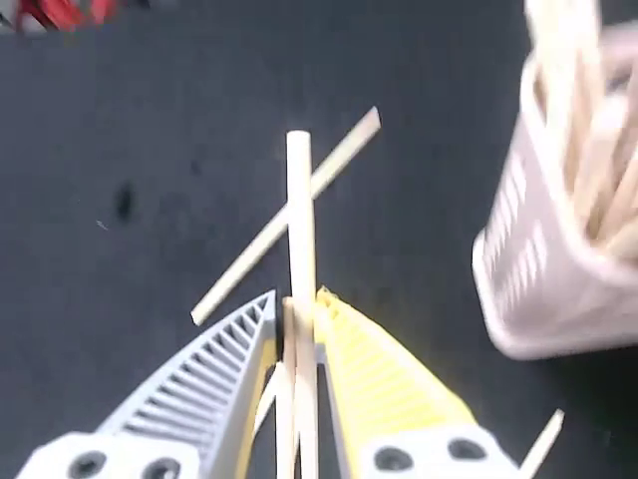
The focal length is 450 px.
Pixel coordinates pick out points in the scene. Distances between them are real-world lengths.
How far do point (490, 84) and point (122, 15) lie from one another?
0.363m

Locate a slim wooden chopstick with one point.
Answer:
[298,199]

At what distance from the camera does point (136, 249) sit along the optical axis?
354 millimetres

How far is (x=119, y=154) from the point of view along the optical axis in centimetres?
39.5

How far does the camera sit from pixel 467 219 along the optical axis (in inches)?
12.01

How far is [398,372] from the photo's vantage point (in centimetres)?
9.4

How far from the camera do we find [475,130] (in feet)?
1.075

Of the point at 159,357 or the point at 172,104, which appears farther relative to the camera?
the point at 172,104

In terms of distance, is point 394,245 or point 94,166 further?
point 94,166

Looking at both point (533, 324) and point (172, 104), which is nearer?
point (533, 324)

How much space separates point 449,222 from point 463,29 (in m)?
0.164

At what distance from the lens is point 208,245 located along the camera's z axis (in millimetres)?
341

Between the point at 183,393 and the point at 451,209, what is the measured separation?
25.7 centimetres

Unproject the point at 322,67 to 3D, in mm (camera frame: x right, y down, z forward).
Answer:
(12, -138, 378)

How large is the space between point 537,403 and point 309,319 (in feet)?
0.653

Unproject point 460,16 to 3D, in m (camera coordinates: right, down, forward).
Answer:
(0.122, -0.174, 0.365)

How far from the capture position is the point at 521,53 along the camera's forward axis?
34.1 centimetres

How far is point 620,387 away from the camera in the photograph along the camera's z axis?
251 mm
